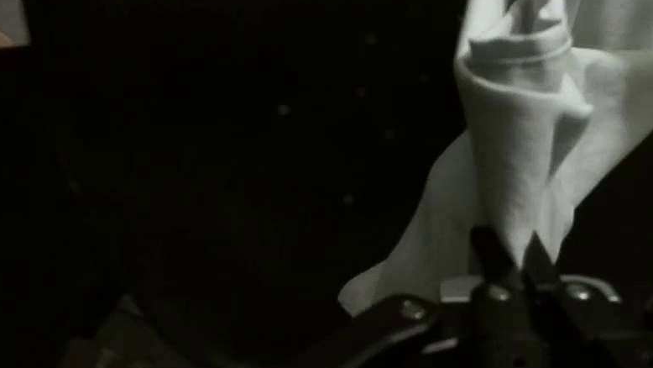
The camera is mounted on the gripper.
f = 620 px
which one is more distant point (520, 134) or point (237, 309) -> point (237, 309)
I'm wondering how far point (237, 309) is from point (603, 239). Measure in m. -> roughly 0.265 m
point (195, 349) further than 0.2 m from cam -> yes
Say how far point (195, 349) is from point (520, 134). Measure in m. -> roughly 0.296 m
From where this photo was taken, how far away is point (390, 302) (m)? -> roughly 0.121 m
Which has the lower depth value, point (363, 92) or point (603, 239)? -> point (363, 92)
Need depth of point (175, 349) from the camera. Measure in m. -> roughly 0.387 m
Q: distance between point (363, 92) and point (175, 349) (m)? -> roughly 0.193 m
